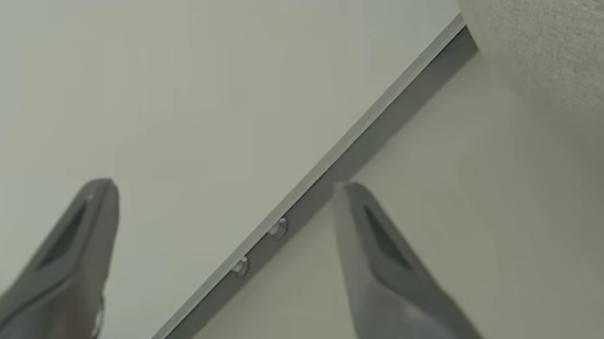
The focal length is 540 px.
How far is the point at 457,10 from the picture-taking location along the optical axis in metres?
0.69

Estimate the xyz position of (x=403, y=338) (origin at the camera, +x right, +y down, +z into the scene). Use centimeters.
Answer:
(1.4, 2.4, 8.0)

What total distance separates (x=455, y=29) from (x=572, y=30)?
1.492 ft

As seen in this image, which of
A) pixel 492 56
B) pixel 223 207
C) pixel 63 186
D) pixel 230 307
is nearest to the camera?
pixel 492 56

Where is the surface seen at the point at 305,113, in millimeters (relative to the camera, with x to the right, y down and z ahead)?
(4, -73, 720)

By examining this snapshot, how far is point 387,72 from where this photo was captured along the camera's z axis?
717mm

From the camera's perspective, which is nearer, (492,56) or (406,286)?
(406,286)

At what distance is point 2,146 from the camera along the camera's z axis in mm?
626

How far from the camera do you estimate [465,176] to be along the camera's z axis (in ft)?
2.23

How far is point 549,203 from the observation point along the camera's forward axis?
59.1 cm

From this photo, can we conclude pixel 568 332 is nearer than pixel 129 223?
Yes

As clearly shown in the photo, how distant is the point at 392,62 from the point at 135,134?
0.34 m

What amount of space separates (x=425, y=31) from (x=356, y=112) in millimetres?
132

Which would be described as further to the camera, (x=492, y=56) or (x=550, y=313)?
(x=550, y=313)

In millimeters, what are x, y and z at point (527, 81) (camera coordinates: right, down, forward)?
(133, -53, 347)

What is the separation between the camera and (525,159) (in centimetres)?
63.2

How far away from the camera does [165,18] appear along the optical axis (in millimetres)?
594

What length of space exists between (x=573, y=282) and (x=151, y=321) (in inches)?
24.13

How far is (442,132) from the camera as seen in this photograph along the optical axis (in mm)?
738

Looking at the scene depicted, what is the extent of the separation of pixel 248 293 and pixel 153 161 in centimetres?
30.7

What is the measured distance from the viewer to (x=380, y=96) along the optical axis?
0.74 meters

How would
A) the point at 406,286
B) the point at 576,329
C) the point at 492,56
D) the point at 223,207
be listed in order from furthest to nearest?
1. the point at 223,207
2. the point at 576,329
3. the point at 492,56
4. the point at 406,286

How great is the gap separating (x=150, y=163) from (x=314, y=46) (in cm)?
26.0
